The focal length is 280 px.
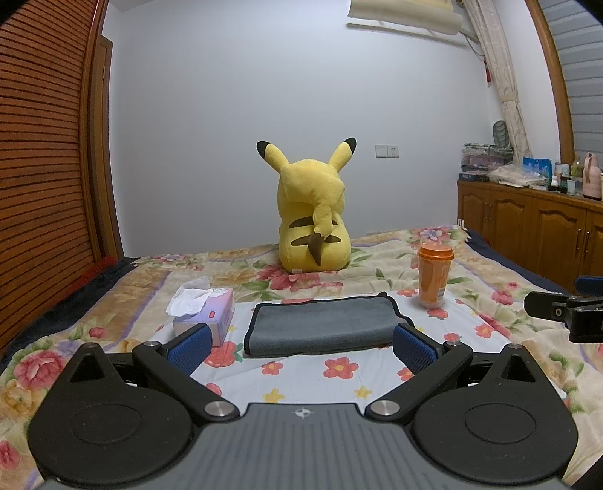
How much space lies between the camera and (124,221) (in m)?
1.771

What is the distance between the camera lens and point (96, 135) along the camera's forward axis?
1381mm

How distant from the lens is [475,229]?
1.768 metres

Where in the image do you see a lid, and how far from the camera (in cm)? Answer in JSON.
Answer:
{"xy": [436, 252], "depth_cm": 54.2}

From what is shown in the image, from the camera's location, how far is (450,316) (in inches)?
21.31

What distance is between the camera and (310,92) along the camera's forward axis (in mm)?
1644

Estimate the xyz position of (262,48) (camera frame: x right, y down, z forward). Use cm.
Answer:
(-29.3, -145.8, 150.6)

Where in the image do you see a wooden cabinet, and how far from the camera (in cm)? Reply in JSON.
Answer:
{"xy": [535, 226], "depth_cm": 114.4}

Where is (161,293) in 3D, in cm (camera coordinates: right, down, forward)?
(-42.5, 9.6, 75.4)

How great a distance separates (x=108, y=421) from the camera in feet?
0.147

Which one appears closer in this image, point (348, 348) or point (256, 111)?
point (348, 348)

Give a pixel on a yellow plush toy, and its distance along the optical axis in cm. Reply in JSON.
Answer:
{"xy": [313, 219], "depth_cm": 83.4}

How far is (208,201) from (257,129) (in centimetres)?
58.6

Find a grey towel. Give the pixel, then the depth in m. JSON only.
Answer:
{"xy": [324, 323], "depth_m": 0.532}

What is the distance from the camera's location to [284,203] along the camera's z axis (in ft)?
2.977

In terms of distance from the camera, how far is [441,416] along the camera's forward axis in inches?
2.06

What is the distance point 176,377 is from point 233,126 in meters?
1.891

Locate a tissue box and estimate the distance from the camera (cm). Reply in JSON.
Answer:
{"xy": [205, 313], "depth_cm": 49.2}

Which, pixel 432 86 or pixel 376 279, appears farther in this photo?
pixel 432 86

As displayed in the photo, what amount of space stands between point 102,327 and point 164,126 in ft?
5.260

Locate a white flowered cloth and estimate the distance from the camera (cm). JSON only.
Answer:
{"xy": [339, 377], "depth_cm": 40.1}

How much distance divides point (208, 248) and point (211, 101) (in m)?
1.030

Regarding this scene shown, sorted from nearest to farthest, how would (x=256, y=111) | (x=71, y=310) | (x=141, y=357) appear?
(x=141, y=357) → (x=71, y=310) → (x=256, y=111)
